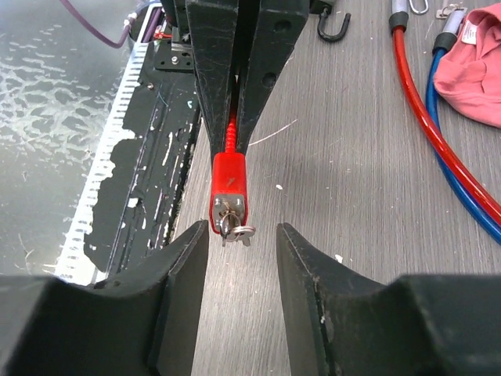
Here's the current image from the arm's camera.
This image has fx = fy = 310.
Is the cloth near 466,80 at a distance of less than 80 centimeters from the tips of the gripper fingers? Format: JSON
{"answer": true}
